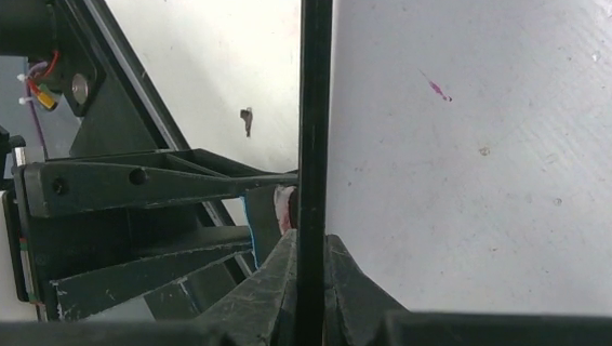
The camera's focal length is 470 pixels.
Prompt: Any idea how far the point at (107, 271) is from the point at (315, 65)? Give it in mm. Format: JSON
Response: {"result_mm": 164}

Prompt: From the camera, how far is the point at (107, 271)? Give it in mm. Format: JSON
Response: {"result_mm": 209}

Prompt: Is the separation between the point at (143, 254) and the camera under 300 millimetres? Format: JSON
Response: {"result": true}

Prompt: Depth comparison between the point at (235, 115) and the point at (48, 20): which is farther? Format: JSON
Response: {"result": "point at (48, 20)"}

